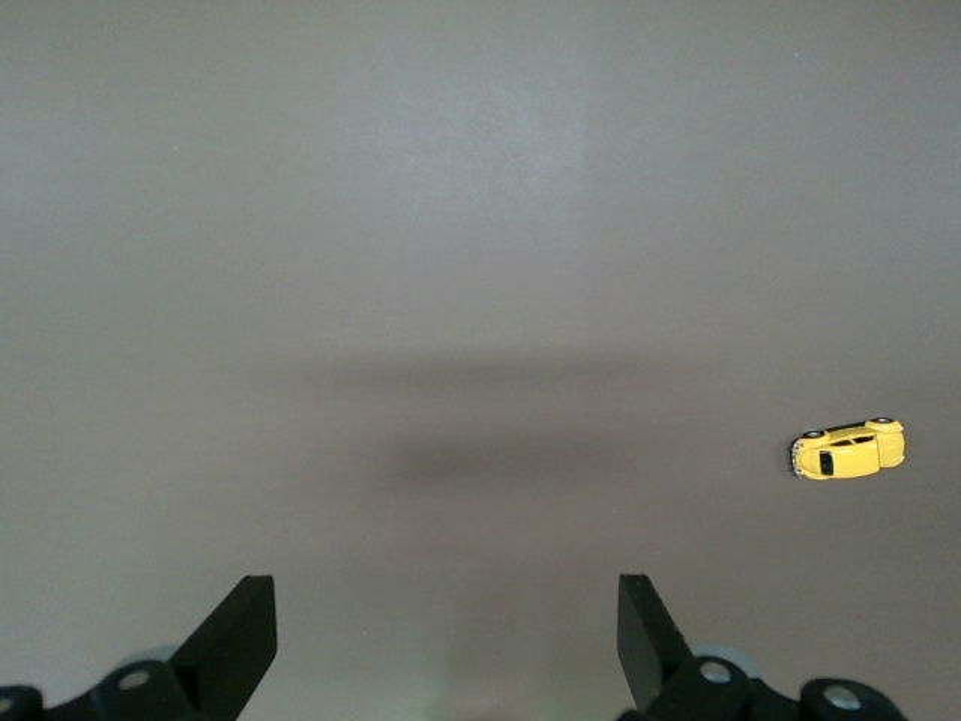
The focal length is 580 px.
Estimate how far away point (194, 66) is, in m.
0.519
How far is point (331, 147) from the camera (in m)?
0.532
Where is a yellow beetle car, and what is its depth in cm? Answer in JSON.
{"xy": [852, 448], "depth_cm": 55.5}
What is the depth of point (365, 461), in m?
0.598
